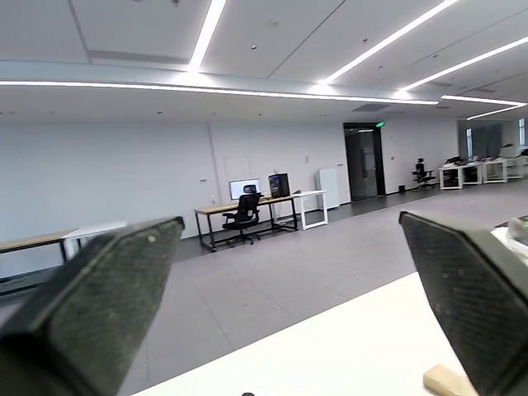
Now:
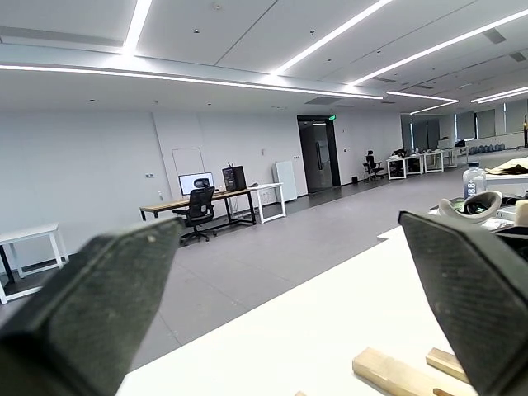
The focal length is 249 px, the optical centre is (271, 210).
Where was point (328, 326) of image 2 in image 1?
[393, 336]
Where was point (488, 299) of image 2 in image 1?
on the gripper
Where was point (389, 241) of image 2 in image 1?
hidden
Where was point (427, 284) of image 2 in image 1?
on the gripper
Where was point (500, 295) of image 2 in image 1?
on the gripper
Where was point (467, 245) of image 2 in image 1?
on the gripper
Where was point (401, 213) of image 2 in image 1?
on the gripper
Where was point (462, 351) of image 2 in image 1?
on the gripper
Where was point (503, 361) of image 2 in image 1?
on the gripper
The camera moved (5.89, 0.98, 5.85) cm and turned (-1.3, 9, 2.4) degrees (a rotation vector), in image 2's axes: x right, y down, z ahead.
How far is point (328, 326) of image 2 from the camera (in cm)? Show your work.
Match in image 1: (393, 336)
Lens distortion: small
Corrected for the turn = (393, 336) rotated by (1.3, -9, -2.4) degrees = (351, 317)
Parallax in x = 351 − 328 = 23 px
Pixels from centre = 351 − 271 = 80 px
Depth = (focal length × move right − pixels from centre × move ahead) / parallax = (249 × 5.89 − 80 × 5.85) / 23 = (1466.61 − 468) / 23 = 998.61 / 23 = 43.4 cm
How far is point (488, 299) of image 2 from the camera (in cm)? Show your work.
Match in image 1: it moves with the camera, so can't triangulate
Estimated depth ≈ 5.4 cm
